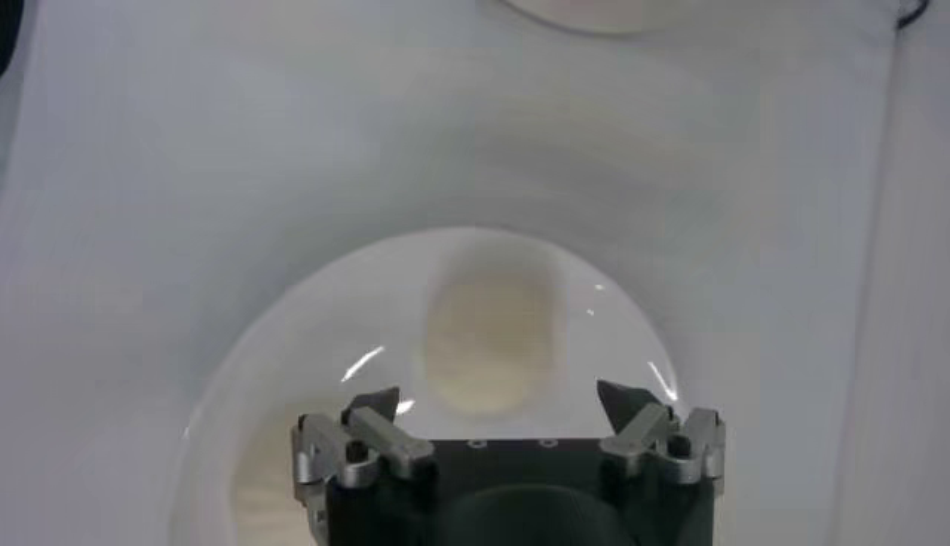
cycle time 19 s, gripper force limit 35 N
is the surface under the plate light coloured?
Yes, the surface is a whitish grey.
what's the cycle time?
19 s
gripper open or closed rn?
Open
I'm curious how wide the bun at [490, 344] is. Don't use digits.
Eight centimetres.
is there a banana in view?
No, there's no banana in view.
